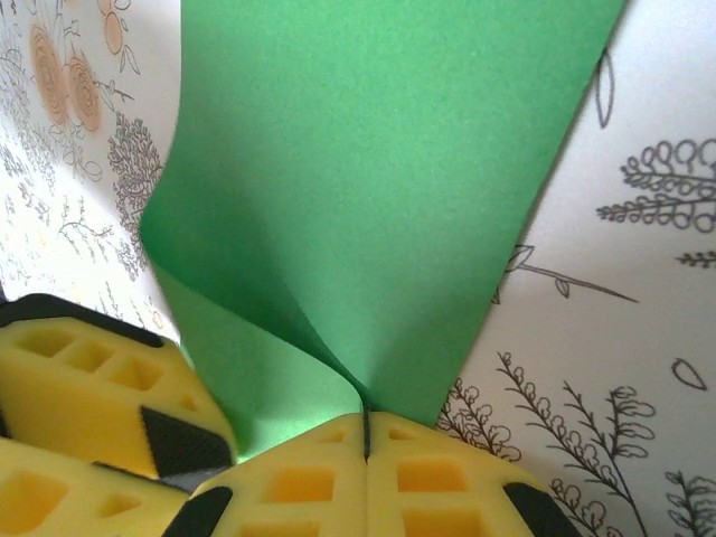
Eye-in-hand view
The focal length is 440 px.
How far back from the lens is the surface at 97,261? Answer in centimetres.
21.1 centimetres
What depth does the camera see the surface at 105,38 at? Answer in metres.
0.138 metres
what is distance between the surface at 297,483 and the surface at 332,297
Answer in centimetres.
3.5 centimetres
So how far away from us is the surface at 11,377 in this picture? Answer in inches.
3.8 inches
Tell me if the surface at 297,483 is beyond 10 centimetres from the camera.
nope
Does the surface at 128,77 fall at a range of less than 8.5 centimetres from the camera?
nope
